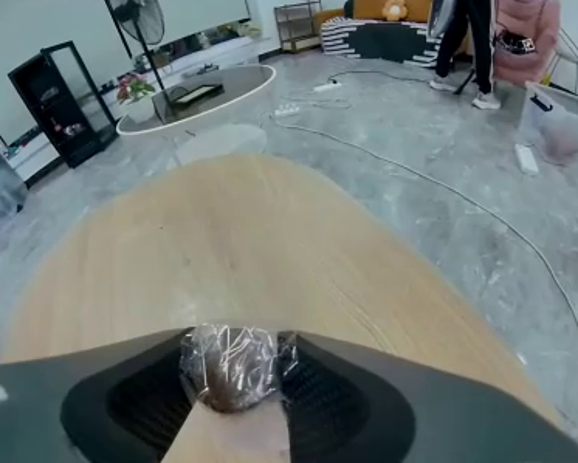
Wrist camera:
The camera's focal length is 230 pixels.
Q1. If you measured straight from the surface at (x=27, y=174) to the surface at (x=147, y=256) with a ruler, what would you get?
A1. 9.8 ft

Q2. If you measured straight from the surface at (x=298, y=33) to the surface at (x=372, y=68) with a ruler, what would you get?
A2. 5.9 ft

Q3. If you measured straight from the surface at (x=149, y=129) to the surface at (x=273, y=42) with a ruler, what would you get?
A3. 10.9 ft

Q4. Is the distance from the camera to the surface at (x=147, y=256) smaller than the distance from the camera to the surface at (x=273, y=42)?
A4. Yes

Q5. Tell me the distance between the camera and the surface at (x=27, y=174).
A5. 5.0 ft

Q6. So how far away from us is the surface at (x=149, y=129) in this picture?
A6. 1.9 ft

